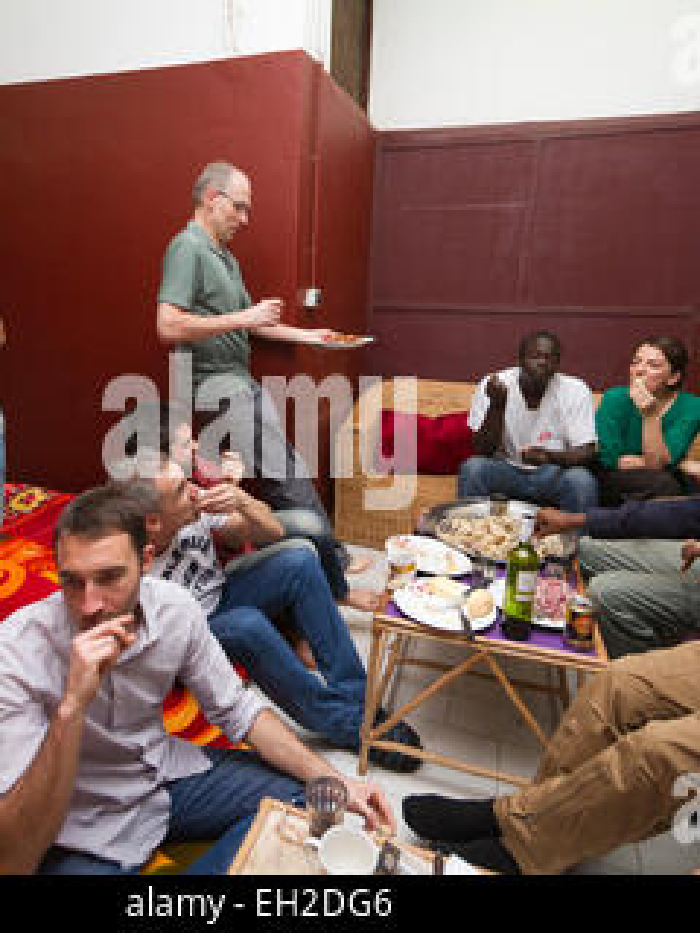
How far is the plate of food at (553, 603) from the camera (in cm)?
182.2
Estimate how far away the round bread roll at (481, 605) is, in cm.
177.8
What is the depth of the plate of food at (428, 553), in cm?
212.3
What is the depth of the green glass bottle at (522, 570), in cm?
174.2
